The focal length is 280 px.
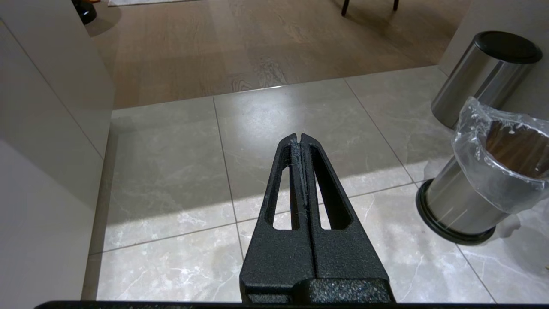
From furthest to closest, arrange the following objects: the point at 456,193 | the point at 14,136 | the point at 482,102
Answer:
the point at 482,102 → the point at 456,193 → the point at 14,136

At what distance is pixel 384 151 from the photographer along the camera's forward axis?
103.0 centimetres

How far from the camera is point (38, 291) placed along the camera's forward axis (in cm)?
49.3

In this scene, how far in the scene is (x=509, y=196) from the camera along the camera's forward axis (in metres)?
0.590

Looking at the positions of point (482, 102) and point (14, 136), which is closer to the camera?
point (14, 136)

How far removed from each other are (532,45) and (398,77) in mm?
489

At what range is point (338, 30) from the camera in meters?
1.655

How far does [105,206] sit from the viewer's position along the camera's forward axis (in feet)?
2.803

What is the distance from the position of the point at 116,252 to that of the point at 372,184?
79.6cm

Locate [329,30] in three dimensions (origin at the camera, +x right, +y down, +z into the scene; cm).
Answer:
(33.1, -76.2, 165.3)

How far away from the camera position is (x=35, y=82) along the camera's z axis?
57.2 cm

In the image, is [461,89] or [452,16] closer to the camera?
[461,89]

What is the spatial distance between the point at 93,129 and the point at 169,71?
25.15 inches

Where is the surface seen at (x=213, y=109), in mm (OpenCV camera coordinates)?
(-245, -204, 1158)

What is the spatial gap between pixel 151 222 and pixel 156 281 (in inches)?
6.81

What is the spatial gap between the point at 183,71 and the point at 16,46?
831 mm

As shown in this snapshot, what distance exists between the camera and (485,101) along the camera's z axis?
3.186 feet

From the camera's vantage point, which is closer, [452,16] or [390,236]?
[390,236]

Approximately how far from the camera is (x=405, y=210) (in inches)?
34.31

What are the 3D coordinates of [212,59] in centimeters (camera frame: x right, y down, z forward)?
(-30.8, -50.0, 141.3)

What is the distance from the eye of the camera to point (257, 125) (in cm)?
110.4

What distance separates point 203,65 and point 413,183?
1.069 m

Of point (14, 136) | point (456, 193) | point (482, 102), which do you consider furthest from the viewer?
point (482, 102)
